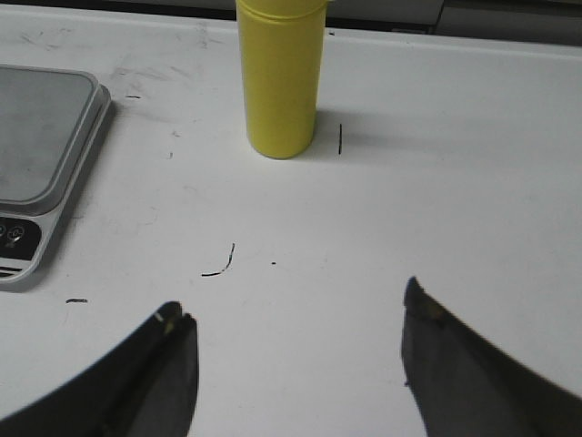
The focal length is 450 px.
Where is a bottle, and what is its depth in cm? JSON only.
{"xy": [280, 76], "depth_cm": 32.0}
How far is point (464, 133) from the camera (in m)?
0.44
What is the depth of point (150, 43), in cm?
49.4
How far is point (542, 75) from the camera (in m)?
0.48
